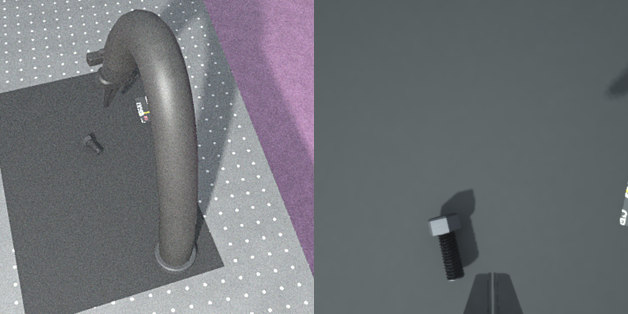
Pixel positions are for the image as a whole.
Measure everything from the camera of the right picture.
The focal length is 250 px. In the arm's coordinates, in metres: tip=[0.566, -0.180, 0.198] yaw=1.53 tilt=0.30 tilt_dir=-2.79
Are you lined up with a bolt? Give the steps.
Bolt: at (448, 243)
Where the gripper would land: (507, 227)
Offset right in the picture: about -0.050 m
Offset up in the picture: about -0.012 m
Picture right, in the arm's axes = (cos(yaw), sin(yaw)) = (cos(1.53), sin(1.53)) = (0.041, 0.999)
Picture up, in the arm's axes = (-sin(yaw), cos(yaw)) = (-0.999, 0.041)
Move = offset right * picture right + offset up * picture up = -0.050 * (0.041, 0.999) + (-0.012) * (-0.999, 0.041) = (0.010, -0.050) m
New position = tip + move = (0.566, -0.180) + (0.010, -0.050) = (0.576, -0.230) m
Distance to move = sqrt(0.010^2 + (-0.050)^2) = 0.051 m
Lined up (within 0.02 m)? 0.051 >= 0.02, so no
